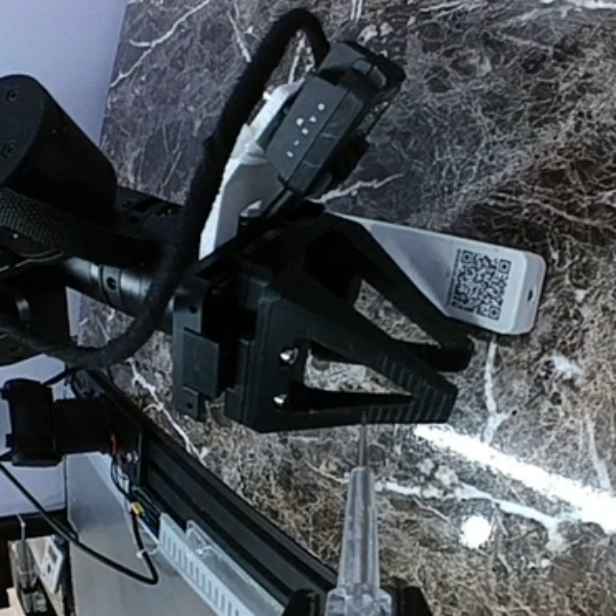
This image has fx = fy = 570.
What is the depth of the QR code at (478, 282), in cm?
25.0
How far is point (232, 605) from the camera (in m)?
0.421
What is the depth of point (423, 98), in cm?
28.5
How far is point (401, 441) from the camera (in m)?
0.297
